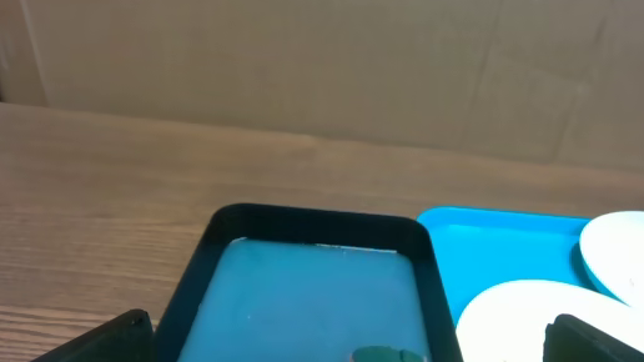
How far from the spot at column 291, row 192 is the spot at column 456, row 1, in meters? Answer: 0.331m
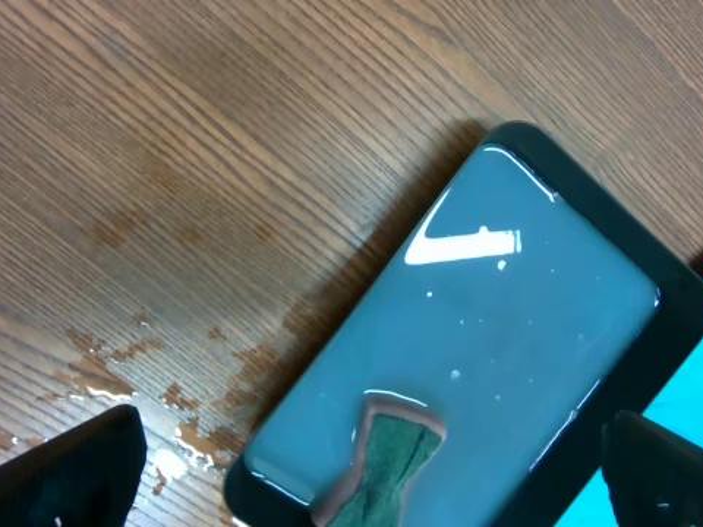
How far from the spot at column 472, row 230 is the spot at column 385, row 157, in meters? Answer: 0.069m
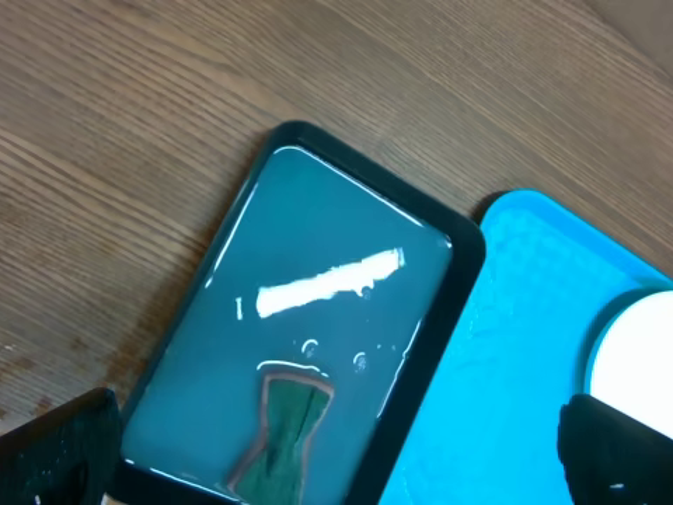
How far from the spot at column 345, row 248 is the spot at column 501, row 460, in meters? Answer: 0.231m
